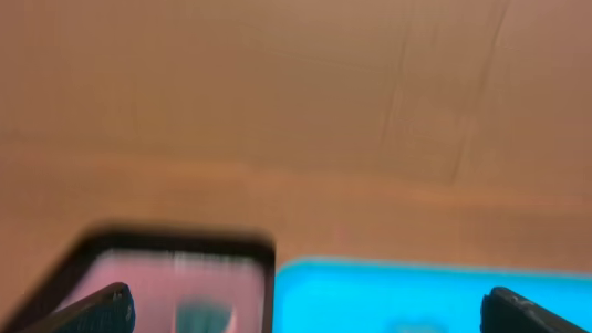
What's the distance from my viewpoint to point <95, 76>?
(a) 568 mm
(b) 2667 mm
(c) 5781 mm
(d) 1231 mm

(a) 568 mm

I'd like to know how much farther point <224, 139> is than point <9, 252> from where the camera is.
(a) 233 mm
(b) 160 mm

(a) 233 mm

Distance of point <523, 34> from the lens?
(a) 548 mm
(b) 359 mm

(a) 548 mm

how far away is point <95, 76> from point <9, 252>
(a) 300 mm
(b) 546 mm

(a) 300 mm

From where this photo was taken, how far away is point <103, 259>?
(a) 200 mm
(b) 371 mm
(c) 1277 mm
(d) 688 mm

(b) 371 mm

